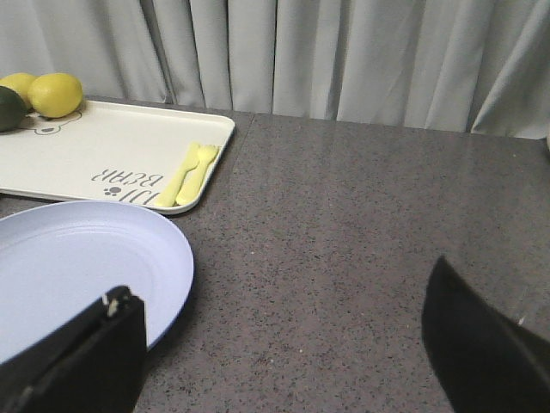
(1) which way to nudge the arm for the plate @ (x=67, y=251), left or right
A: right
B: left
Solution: B
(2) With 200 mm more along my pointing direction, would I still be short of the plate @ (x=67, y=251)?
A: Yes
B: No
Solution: A
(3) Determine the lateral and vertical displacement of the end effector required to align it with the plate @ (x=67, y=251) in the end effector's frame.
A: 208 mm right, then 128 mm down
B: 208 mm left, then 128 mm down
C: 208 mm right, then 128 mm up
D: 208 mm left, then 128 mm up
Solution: B
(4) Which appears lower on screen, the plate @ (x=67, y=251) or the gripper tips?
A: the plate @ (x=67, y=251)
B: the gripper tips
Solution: B
